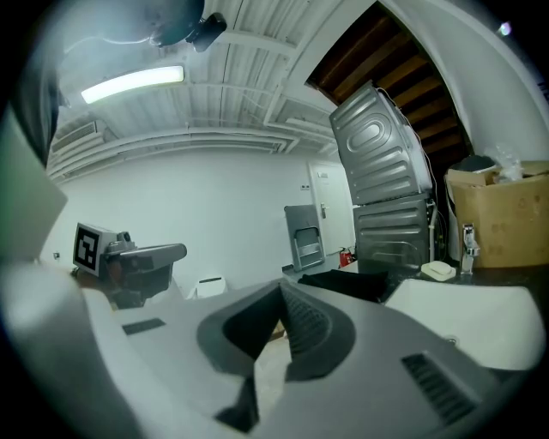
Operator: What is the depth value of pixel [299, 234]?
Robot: roughly 2.15 m
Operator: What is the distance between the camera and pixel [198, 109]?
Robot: roughly 1.36 m
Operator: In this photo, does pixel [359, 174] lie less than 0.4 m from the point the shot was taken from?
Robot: no
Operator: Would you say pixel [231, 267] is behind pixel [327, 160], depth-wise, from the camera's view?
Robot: no
